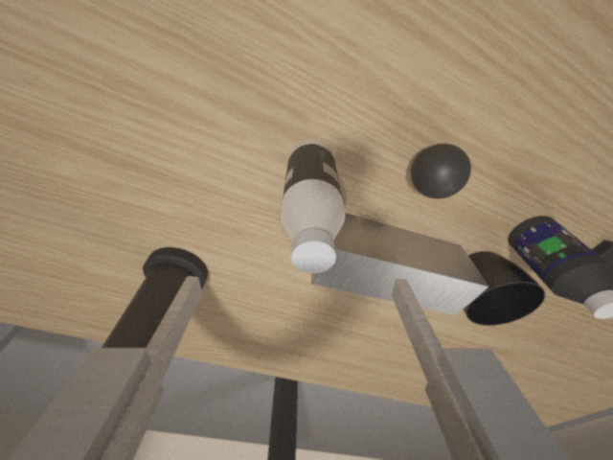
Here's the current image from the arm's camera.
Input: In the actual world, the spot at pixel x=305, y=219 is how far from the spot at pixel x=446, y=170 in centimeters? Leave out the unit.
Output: 15.4
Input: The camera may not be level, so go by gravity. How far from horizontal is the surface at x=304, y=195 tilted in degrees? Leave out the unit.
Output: 67
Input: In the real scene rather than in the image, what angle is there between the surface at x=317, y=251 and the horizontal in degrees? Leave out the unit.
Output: 0
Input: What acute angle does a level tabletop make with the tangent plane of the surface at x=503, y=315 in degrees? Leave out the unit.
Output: 87
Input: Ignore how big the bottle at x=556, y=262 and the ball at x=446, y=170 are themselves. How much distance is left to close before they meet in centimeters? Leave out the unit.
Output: 14.2
